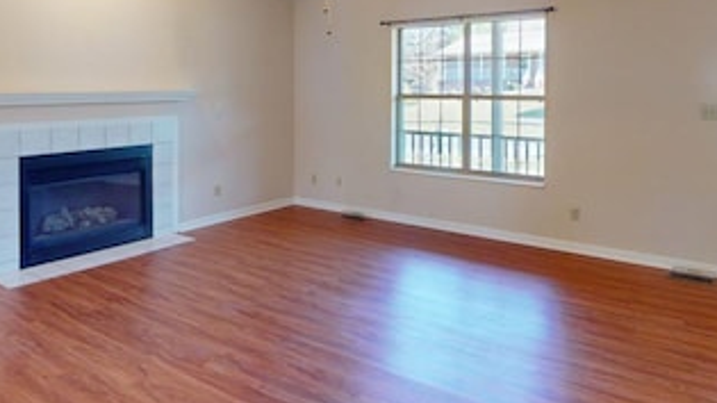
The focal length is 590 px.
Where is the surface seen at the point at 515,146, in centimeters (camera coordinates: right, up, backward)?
(151, 52, -540)

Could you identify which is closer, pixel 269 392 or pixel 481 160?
pixel 269 392

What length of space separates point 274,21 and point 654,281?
4.87m

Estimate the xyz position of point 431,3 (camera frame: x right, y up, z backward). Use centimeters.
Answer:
(74, 198, -565)

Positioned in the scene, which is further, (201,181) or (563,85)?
(201,181)

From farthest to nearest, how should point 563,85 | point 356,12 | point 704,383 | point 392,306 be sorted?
point 356,12
point 563,85
point 392,306
point 704,383

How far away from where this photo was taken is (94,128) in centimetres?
544

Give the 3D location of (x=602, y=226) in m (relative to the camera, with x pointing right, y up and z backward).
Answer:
(2.08, -0.21, -4.80)

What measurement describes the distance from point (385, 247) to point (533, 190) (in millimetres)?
1432

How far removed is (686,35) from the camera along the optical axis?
4.07 meters

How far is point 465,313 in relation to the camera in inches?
149

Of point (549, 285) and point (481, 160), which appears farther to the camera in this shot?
point (481, 160)

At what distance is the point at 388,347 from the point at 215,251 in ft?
8.25

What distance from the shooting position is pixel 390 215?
639 centimetres

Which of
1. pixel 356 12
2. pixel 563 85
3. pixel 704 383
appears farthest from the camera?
pixel 356 12

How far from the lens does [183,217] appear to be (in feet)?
20.4

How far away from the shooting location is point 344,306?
4.03 metres

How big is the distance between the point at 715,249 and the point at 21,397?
14.3 ft

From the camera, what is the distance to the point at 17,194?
506cm

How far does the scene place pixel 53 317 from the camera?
4.11 m

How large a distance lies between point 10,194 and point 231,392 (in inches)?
119

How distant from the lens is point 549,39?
4.87 meters

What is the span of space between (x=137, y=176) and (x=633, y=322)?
447cm
